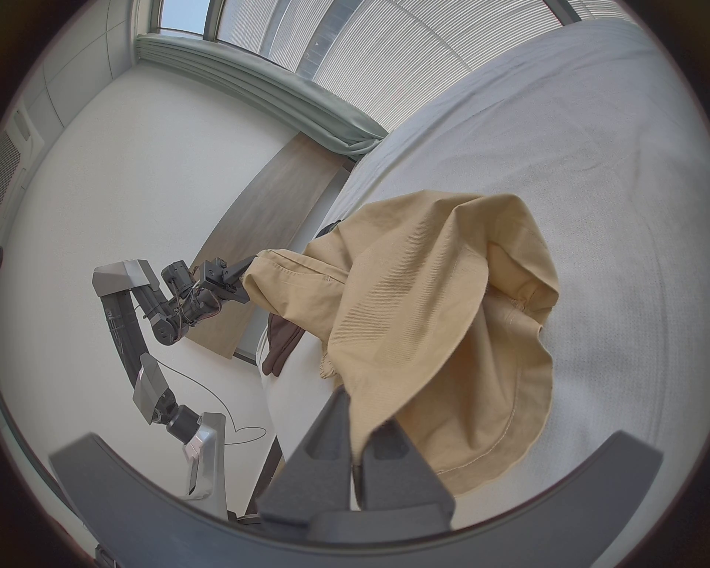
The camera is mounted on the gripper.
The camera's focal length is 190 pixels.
Prompt: Guess how far the spot at pixel [345, 170] is from the lens.
Response: Around 1.257 m.

Prompt: Looking at this photo, what's the depth of the spot at pixel [249, 380]?
Response: Around 0.834 m.

Prompt: How much further from the camera does the spot at pixel [250, 181] appear to be than the spot at pixel [308, 416]?
Response: Around 0.692 m.

Prompt: quick q: the spot at pixel [369, 222] farther from cam than the spot at pixel [254, 245]?
Response: No.

Prompt: Find the depth of the spot at pixel [250, 228].
Response: Around 0.913 m.

Prompt: what is distance between the spot at pixel [308, 416] and the spot at pixel [250, 181]
Response: Around 1.198 m.

